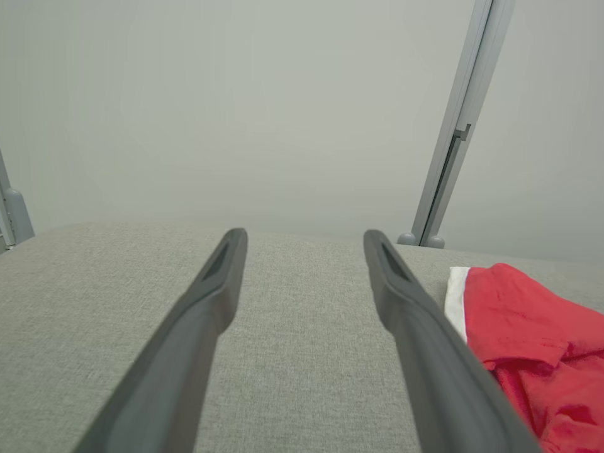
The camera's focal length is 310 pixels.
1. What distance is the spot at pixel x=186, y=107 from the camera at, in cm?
It's 64.5 centimetres away.
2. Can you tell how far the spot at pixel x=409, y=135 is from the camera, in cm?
Its depth is about 63.4 centimetres.
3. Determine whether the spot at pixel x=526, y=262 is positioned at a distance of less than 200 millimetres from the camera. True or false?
False.
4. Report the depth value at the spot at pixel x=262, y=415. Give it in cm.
Maybe 20.5 centimetres.
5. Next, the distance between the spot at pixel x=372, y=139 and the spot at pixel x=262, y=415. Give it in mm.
The distance is about 565 millimetres.
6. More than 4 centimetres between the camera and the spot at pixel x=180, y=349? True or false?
True.
